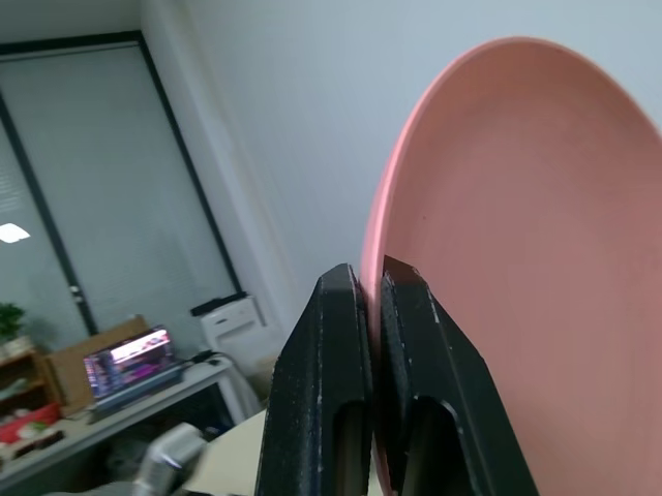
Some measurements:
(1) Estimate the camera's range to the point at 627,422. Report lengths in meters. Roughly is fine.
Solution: Maybe 0.15 m.
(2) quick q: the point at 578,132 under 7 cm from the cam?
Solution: no
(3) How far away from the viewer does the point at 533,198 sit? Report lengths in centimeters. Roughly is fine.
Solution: Estimated at 15 cm.
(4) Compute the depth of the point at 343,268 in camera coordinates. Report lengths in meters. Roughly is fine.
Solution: Approximately 0.08 m.
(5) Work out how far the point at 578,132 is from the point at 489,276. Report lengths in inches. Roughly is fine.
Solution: Roughly 3 in in a straight line.
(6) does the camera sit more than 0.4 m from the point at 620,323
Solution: no
